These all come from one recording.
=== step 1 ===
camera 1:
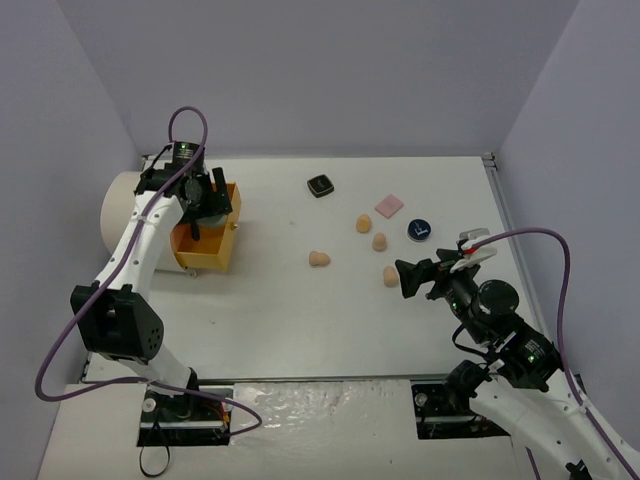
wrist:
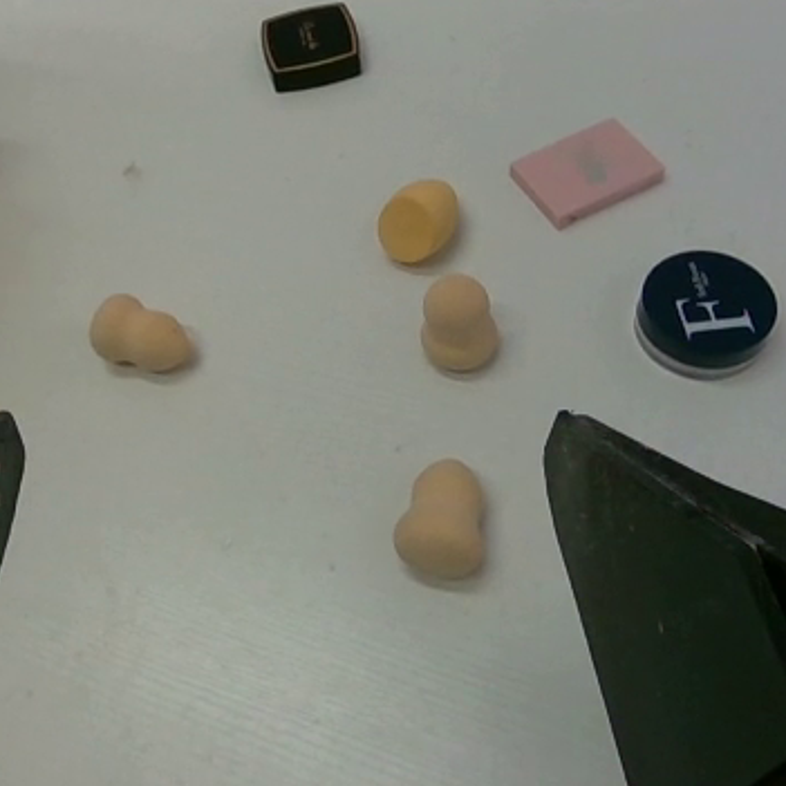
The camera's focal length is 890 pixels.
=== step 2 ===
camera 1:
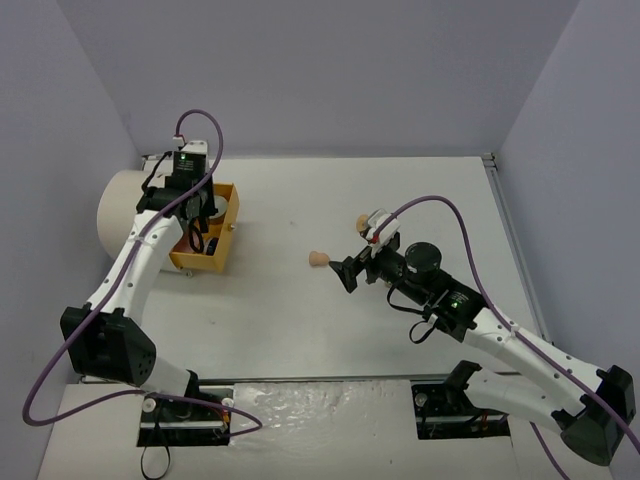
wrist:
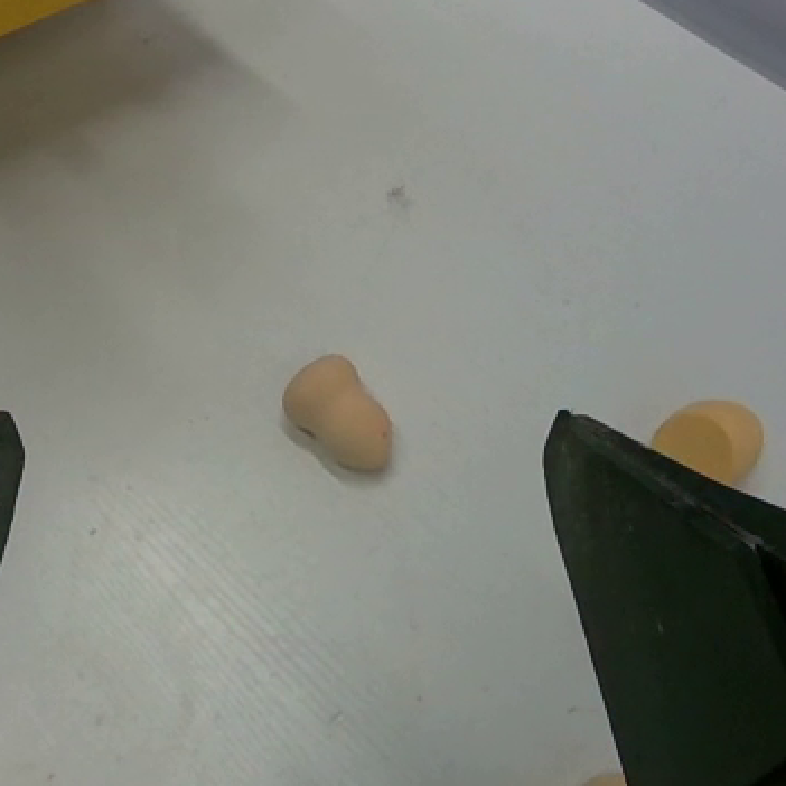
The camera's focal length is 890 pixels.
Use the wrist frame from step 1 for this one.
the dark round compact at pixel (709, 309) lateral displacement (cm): right by 21
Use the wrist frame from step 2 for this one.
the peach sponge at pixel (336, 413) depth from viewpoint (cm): 39
